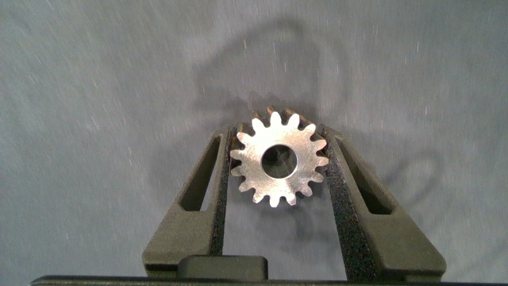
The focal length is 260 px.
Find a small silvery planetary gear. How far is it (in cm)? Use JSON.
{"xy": [279, 158], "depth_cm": 12.4}
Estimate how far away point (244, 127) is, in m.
0.118
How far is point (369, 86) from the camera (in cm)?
12.6
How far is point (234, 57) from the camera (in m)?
0.119
